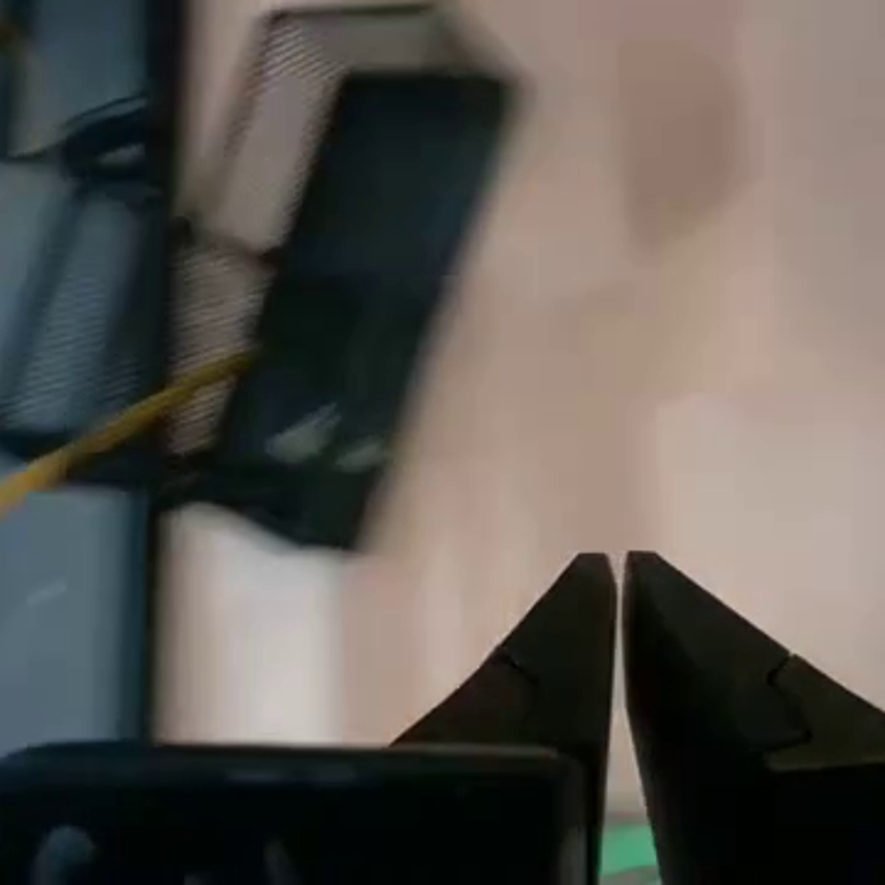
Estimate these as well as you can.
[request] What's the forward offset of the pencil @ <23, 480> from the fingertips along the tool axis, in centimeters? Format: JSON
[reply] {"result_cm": 13.5}
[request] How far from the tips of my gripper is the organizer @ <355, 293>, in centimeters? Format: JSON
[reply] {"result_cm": 22.5}
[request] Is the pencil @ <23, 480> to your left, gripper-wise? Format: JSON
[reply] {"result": true}
